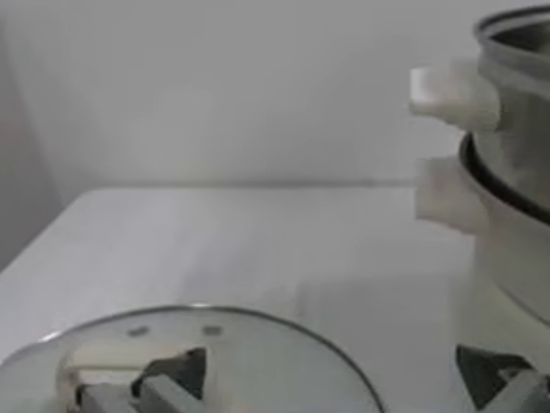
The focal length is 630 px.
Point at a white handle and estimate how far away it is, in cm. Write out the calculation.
Position in the image: (453, 98)
Opposite edges: (410, 95), (497, 95)
Size in pixels = 497 - 410 = 87 px
Physical size ~ 4.5 cm
Distance = focal length * physical size / size in pixels = 630 * 4.5 / 87 = 32.6 cm
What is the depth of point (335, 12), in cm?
64.9
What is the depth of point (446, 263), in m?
0.554
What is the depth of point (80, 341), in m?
0.464
